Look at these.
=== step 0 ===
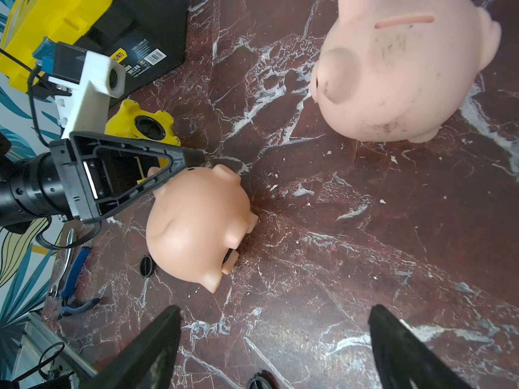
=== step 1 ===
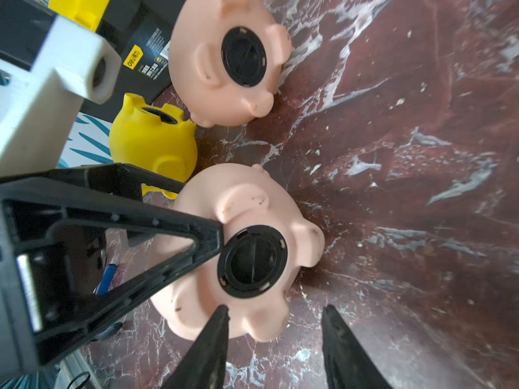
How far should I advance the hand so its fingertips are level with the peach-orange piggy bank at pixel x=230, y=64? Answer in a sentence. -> The approach-axis offset between the TCP and the peach-orange piggy bank at pixel x=230, y=64 is 145 mm.
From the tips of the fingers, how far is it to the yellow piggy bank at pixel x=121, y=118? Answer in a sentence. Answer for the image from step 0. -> The yellow piggy bank at pixel x=121, y=118 is located 337 mm from the end effector's fingertips.
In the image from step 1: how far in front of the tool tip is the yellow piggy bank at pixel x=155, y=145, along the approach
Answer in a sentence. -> Along the tool axis, the yellow piggy bank at pixel x=155, y=145 sits beyond the tool tip by 188 mm.
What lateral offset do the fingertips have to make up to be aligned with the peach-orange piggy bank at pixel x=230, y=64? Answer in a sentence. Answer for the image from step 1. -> The side-to-side move that centers the gripper on the peach-orange piggy bank at pixel x=230, y=64 is 38 mm to the left.
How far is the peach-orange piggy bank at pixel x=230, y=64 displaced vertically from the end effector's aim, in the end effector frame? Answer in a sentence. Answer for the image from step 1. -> Relative to where the jaws point in the wrist view, the peach-orange piggy bank at pixel x=230, y=64 is 95 mm up.
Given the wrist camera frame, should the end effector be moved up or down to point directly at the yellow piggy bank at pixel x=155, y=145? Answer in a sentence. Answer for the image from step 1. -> As shown by the wrist cam, the gripper reaches the yellow piggy bank at pixel x=155, y=145 in aim by moving up.
